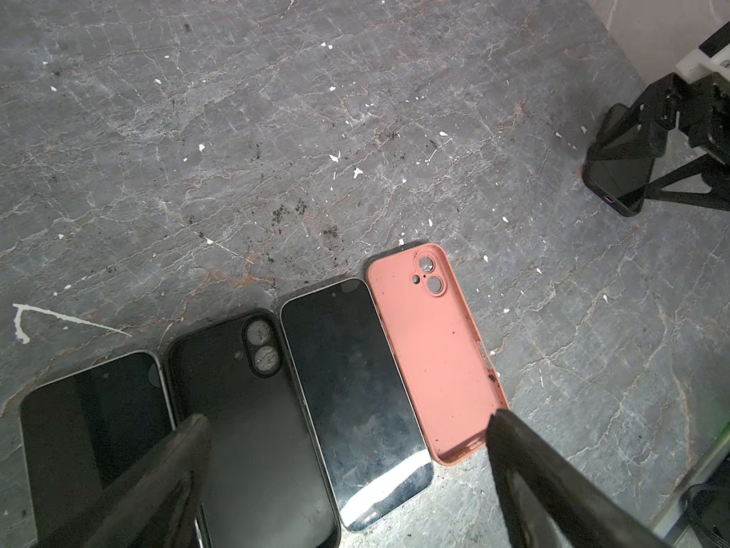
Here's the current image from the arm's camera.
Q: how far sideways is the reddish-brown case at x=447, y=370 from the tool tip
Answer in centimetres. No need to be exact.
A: I need to move sideways to line up with the reddish-brown case at x=447, y=370, and the move is 8 centimetres to the right.
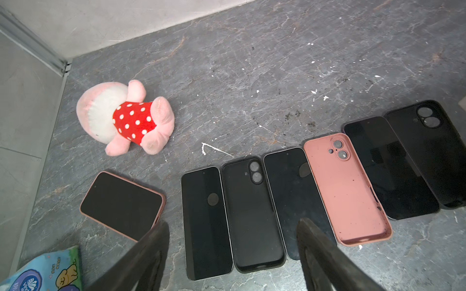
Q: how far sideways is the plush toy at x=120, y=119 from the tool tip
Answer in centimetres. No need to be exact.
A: I need to move sideways to line up with the plush toy at x=120, y=119, and the move is 20 centimetres to the left.
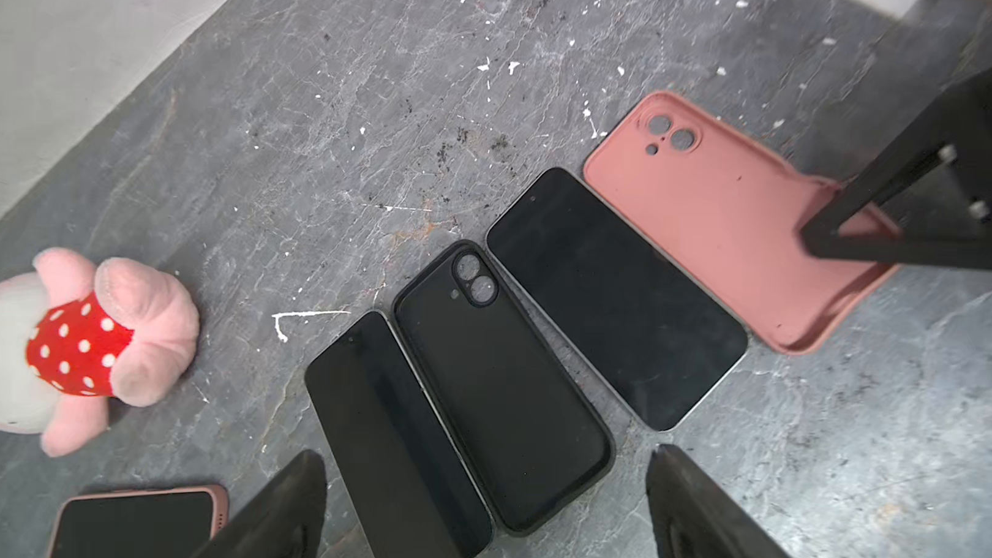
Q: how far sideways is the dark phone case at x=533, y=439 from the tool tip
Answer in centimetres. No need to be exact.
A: I need to move sideways to line up with the dark phone case at x=533, y=439, and the move is 3 centimetres to the right.
